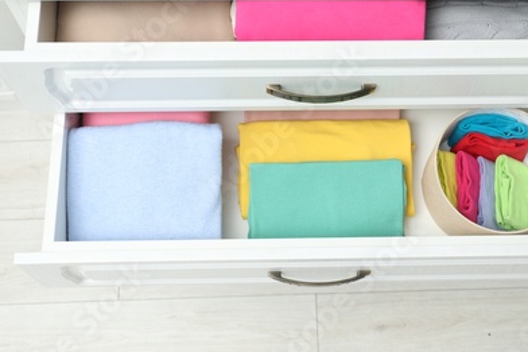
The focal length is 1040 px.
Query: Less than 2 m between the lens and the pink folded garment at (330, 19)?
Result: Yep.
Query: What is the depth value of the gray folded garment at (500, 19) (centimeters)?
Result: About 153.9 cm.
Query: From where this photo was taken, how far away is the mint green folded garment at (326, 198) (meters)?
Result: About 1.624 m.
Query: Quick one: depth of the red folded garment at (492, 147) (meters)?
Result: About 1.666 m.
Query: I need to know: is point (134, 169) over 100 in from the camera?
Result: Nope.
